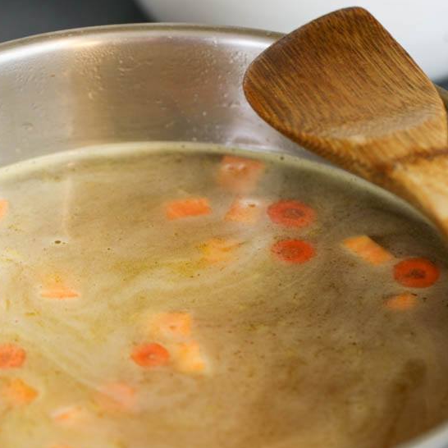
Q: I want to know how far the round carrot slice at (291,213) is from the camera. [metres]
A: 0.758 metres
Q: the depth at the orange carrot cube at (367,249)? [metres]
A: 0.736 metres
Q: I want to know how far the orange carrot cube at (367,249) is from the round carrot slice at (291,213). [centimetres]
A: 4.1 centimetres
